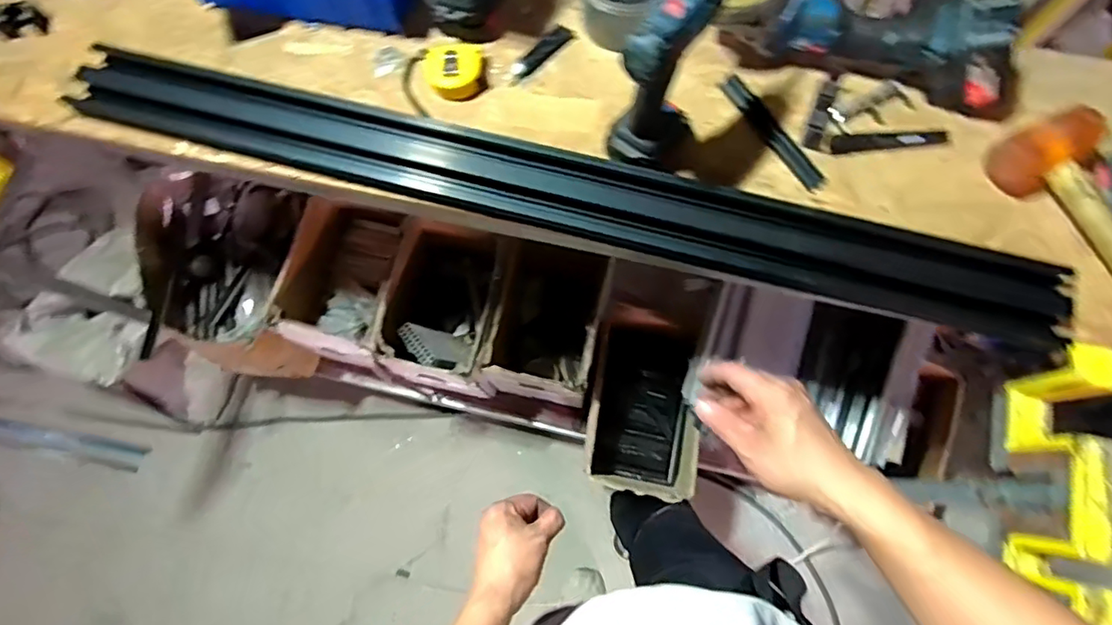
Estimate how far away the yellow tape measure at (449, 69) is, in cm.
70.7
